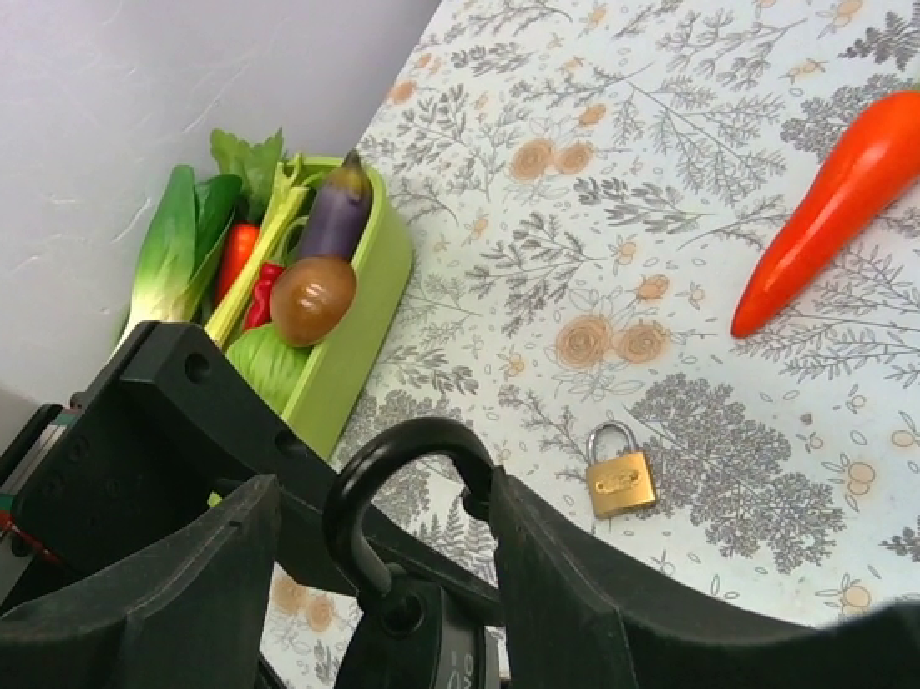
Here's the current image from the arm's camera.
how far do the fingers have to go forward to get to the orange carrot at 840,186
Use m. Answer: 0.229 meters
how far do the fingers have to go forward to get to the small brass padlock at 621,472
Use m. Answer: 0.137 meters
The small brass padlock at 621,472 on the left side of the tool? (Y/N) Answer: N
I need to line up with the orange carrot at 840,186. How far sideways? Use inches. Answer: right 9.4 inches
